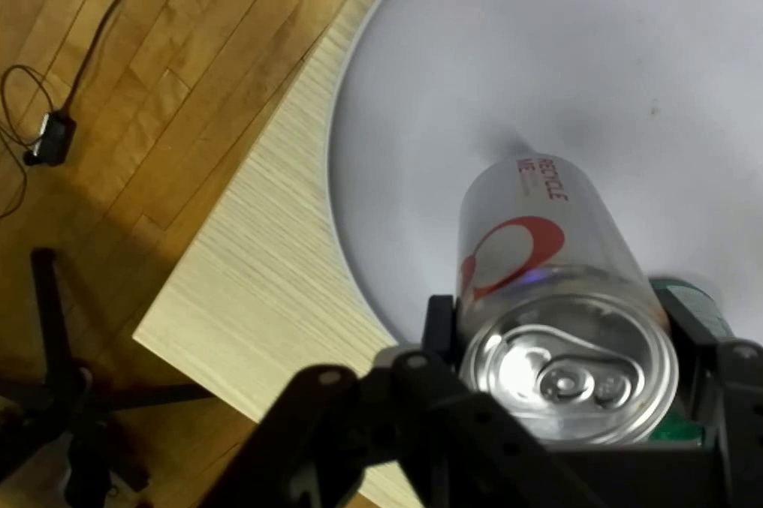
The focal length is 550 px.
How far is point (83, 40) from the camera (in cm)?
102.9
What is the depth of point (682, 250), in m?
0.26
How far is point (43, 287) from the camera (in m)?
1.25
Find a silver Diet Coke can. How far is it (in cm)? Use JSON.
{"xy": [562, 320], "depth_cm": 13.4}
